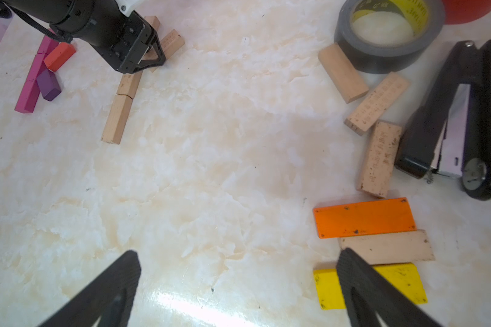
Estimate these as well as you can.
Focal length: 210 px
<question>Tell the distance of the fingers tips to the yellow block seen at (400, 274).
1. 12 centimeters 2. 19 centimeters</question>
<answer>2. 19 centimeters</answer>
<question>How far sideways must you move the gripper to be aligned with the plain block seen at (347, 80)?
1. left by 14 centimeters 2. right by 14 centimeters</question>
<answer>2. right by 14 centimeters</answer>
<question>What's the approach distance from the fingertips to the orange block seen at (376, 217)?
1. 9 centimeters 2. 4 centimeters 3. 20 centimeters</question>
<answer>1. 9 centimeters</answer>
<question>Compute the depth of the plain block seen at (347, 80) in camera coordinates.
1. 6 centimeters 2. 3 centimeters 3. 25 centimeters 4. 12 centimeters</question>
<answer>3. 25 centimeters</answer>
<question>In the tool frame, what's the up-or-down component of the offset to the plain block seen at (347, 80) from the tool axis?
1. up by 4 centimeters 2. down by 4 centimeters</question>
<answer>1. up by 4 centimeters</answer>
